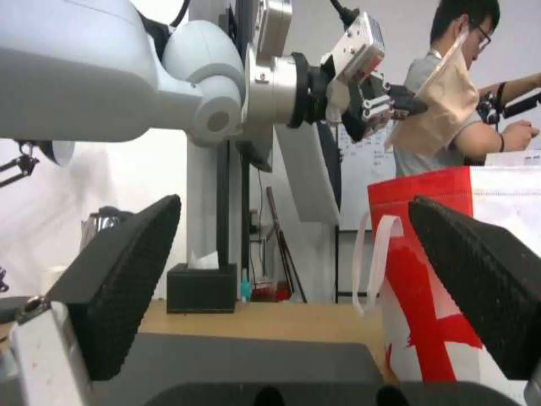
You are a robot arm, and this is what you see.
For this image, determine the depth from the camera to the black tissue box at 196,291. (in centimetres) 81.7 cm
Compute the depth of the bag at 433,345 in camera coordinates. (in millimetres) 347 mm
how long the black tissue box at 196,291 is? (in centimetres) 20.6 cm
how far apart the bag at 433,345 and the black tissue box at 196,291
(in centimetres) 64.2 cm
